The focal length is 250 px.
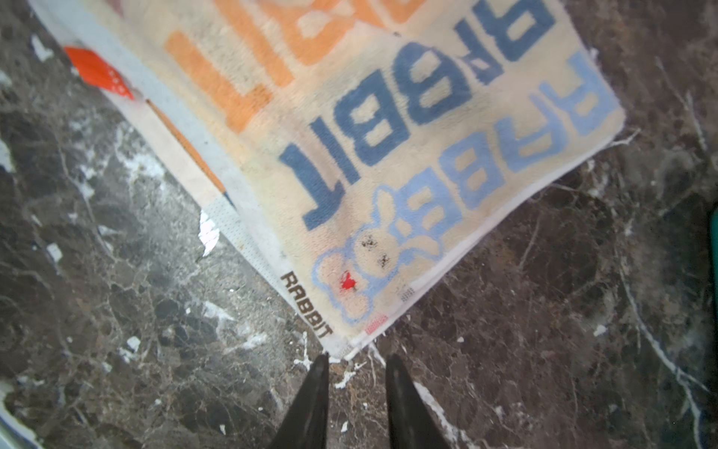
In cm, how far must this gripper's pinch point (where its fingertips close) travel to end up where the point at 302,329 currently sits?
8.1

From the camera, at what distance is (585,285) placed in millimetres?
193

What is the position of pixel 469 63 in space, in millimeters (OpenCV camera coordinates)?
(67, -90, 151)

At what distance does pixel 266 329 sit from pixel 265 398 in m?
0.045

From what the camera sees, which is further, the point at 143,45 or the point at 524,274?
the point at 524,274

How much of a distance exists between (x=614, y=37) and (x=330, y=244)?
0.796ft

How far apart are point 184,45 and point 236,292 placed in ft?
0.402

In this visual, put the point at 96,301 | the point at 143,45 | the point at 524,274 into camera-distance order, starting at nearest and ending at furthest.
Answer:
the point at 143,45 → the point at 96,301 → the point at 524,274

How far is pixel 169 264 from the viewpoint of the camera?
15.1 centimetres

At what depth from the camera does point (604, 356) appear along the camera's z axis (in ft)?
0.665

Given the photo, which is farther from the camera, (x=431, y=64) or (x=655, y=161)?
(x=655, y=161)

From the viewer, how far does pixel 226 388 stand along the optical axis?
0.163 meters

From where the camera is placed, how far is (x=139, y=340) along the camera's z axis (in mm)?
153

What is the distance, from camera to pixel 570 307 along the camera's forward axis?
0.193m

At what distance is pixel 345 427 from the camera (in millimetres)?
177

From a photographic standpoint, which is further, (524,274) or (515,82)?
(524,274)

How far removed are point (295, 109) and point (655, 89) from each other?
10.32 inches

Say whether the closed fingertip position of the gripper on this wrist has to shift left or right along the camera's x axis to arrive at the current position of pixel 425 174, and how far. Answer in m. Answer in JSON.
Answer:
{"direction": "right", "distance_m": 0.045}

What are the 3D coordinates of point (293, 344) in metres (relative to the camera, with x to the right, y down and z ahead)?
(-0.042, 0.074, 0.166)

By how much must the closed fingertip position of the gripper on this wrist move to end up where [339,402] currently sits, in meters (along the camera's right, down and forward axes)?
(-0.011, 0.065, 0.080)

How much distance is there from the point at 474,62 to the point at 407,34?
0.148ft

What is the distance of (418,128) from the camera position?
155 mm

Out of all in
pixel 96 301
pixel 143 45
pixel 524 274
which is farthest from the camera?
pixel 524 274

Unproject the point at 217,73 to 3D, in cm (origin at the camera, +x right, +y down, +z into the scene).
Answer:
(-6.4, -6.5, 11.5)

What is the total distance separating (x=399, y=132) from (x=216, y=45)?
0.100 m

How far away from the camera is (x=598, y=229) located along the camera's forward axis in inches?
7.50

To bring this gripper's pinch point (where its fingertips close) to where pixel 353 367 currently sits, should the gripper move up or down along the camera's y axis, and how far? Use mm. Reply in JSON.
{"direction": "down", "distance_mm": 41}
